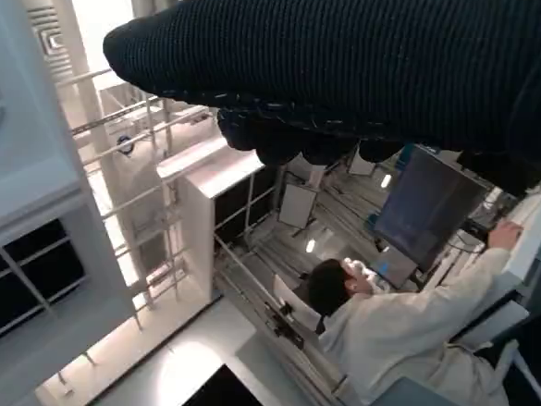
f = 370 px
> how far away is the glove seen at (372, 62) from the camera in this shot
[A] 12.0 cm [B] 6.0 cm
[B] 6.0 cm
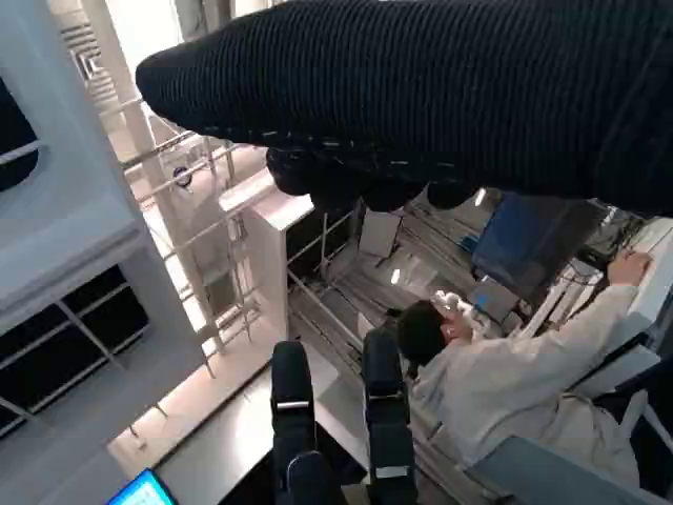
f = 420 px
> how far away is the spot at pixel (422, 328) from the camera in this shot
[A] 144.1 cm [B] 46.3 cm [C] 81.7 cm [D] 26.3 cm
[A] 144.1 cm
